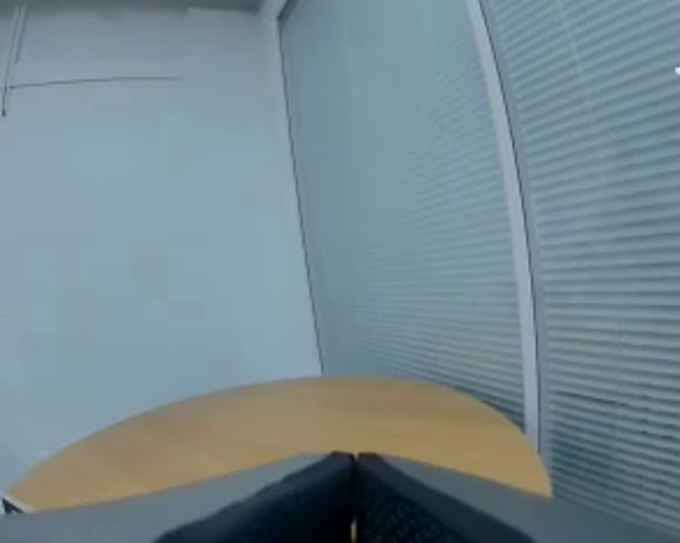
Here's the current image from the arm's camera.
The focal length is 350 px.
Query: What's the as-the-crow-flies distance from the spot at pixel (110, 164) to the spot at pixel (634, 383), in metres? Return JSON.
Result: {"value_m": 2.06}
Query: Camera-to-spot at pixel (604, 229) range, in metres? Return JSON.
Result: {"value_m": 0.52}
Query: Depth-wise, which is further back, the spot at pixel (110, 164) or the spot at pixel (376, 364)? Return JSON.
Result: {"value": "spot at pixel (110, 164)"}
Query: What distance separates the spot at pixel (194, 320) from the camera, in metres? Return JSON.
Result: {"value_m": 1.63}
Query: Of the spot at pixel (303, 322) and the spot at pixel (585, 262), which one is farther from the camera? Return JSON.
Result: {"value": "spot at pixel (303, 322)"}
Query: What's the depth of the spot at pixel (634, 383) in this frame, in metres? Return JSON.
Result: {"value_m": 0.48}
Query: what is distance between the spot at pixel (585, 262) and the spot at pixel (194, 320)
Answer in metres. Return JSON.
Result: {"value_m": 1.59}
